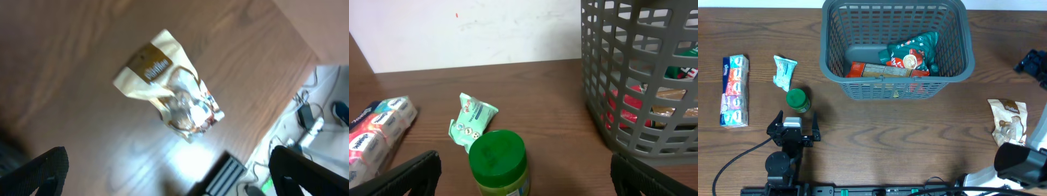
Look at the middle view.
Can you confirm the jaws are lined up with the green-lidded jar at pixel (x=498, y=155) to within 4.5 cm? No
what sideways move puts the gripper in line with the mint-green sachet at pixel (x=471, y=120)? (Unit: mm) Left 93 mm
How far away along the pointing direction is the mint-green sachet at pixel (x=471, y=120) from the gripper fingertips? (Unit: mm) 194 mm
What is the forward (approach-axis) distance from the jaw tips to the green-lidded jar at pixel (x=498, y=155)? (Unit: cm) 8.1 cm
